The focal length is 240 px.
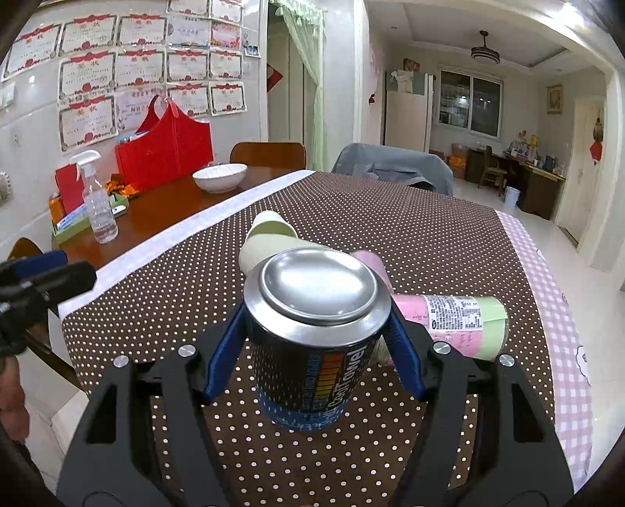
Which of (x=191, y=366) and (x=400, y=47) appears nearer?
(x=191, y=366)

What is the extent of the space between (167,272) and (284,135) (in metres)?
2.307

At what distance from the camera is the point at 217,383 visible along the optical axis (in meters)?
0.067

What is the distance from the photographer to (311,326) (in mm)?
84

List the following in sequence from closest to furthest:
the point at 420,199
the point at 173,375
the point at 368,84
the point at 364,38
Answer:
1. the point at 173,375
2. the point at 420,199
3. the point at 364,38
4. the point at 368,84

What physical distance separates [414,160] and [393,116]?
9.750ft

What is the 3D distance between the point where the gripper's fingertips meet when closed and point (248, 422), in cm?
12.4

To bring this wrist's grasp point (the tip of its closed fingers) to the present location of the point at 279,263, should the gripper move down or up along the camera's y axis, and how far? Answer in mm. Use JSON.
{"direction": "up", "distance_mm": 27}

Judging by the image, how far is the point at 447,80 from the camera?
3.362 metres

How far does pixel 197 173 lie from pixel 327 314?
722 mm

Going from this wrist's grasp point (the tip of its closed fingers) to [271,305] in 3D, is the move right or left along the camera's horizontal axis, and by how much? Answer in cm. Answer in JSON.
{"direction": "left", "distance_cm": 1.8}

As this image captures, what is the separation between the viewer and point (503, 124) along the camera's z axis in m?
3.167

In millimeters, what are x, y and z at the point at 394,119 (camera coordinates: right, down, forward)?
(1251, -1897, 3246)

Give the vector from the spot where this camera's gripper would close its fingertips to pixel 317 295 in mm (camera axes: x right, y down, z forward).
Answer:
(0, -16, -35)

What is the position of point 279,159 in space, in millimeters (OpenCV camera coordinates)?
(-155, -374, 1041)

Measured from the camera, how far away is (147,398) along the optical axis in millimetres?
57

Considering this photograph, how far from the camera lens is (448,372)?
6.1cm

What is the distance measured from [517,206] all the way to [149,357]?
166.66 inches

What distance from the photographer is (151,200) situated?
62.9cm

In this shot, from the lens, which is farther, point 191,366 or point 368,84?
point 368,84

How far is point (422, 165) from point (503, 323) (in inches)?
32.86

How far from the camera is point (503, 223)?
487 millimetres

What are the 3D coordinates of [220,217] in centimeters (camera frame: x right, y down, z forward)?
(-19.7, -5.3, 48.5)

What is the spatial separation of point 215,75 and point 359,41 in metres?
1.568

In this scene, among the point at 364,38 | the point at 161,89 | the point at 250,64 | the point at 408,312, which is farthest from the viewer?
the point at 364,38

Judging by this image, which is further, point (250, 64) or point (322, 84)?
point (322, 84)

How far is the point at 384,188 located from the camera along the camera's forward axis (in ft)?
2.157
